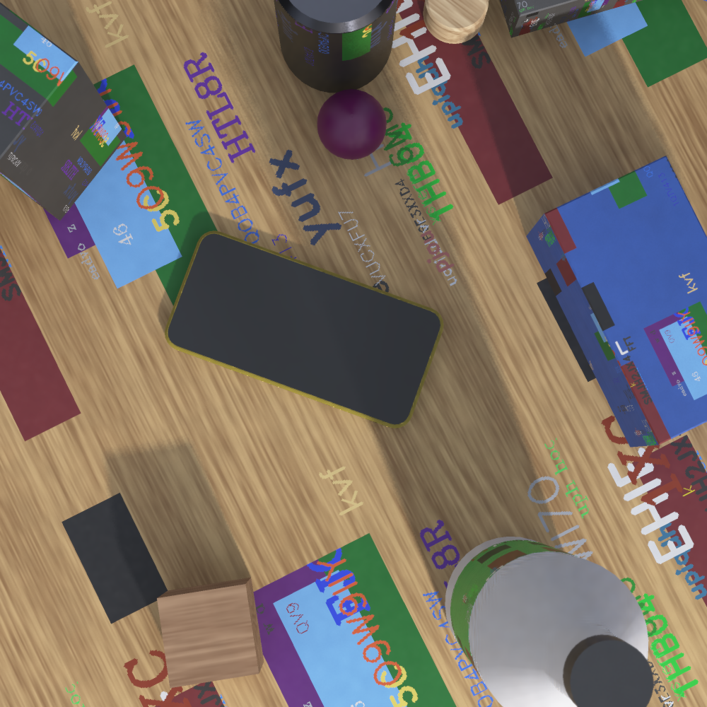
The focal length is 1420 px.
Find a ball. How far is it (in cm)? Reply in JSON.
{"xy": [351, 124], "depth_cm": 79.1}
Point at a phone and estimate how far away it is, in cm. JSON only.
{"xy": [304, 329], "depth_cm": 81.2}
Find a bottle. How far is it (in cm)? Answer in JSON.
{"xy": [548, 627], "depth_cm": 57.7}
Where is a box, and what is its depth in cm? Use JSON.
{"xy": [635, 297], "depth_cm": 74.7}
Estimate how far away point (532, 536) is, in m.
0.812
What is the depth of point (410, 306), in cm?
81.4
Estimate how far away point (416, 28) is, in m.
0.836
